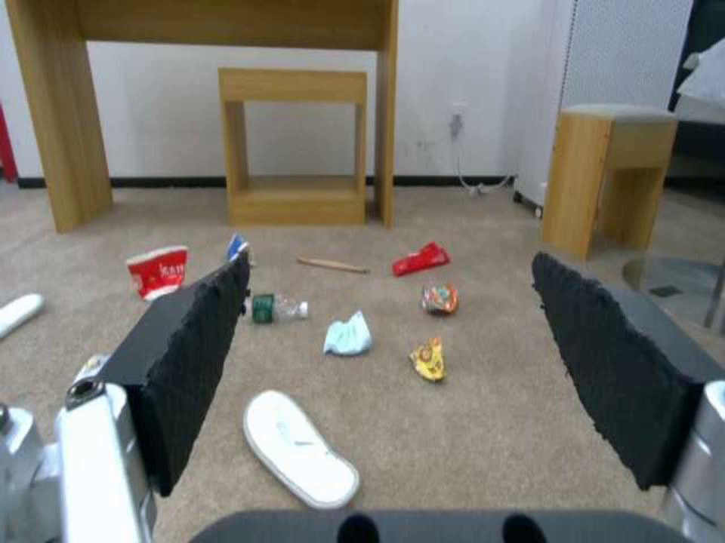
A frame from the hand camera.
Q: Of the two, the point at (51, 71) and the point at (75, 349), which one is farther back?
A: The point at (51, 71).
Q: What's the distance to the point at (179, 113) from the camera position in m?
A: About 1.99 m.
Q: From the viewpoint of this shot, is the point at (706, 183) under 1 m away?
A: No.
Q: Need depth of the point at (495, 161) from the camera. Use m.
A: About 2.26 m.
